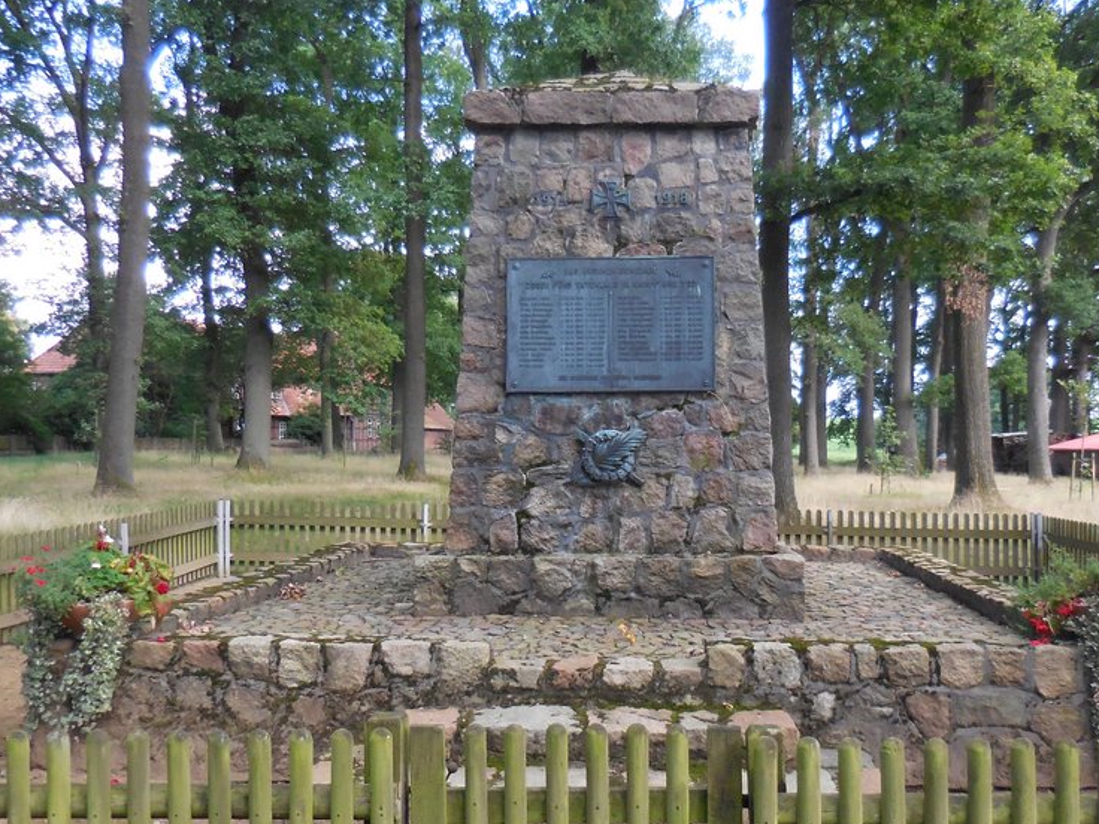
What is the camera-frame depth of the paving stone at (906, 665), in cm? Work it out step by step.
Opposite edges: (882, 665), (931, 665)
Physical size across the view ≈ 26.6 cm
Apparent size = 931 - 882 = 49 px
Focal length ≈ 830 px
Distance from the camera = focal length × physical size / apparent size = 830 × 26.6 / 49 = 450.6 cm
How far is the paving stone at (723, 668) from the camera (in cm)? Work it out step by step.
Opposite edges: (726, 643), (726, 688)
Physical size across the view ≈ 24.7 cm
Apparent size = 688 - 643 = 45 px
Distance from the camera = focal length × physical size / apparent size = 830 × 24.7 / 45 = 455.6 cm
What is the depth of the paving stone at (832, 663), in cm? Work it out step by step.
Opposite edges: (805, 663), (852, 663)
Physical size across the view ≈ 25.2 cm
Apparent size = 852 - 805 = 47 px
Distance from the camera = focal length × physical size / apparent size = 830 × 25.2 / 47 = 445.0 cm
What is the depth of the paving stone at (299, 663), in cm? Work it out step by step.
Opposite edges: (299, 639), (299, 688)
Physical size across the view ≈ 27.4 cm
Apparent size = 688 - 639 = 49 px
Distance from the camera = focal length × physical size / apparent size = 830 × 27.4 / 49 = 464.1 cm
